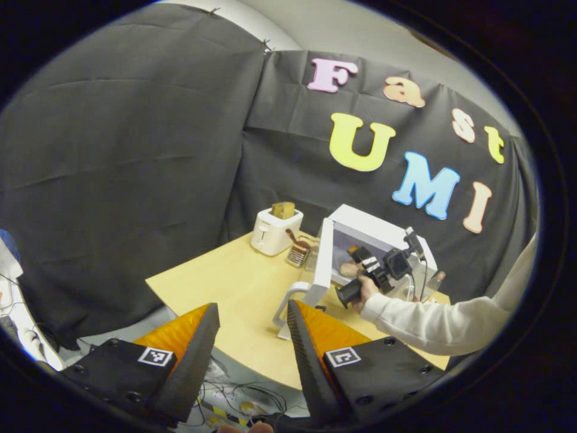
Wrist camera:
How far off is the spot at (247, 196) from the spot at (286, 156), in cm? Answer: Roughly 37.9 centimeters.
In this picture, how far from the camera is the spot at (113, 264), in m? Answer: 0.577 meters, roughly.
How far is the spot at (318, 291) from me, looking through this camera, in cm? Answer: 31.7 centimeters.
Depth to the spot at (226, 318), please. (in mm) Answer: That's 428 millimeters.
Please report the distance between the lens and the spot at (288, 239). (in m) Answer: Roughly 0.829 meters from the viewpoint.
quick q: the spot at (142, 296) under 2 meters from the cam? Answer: yes
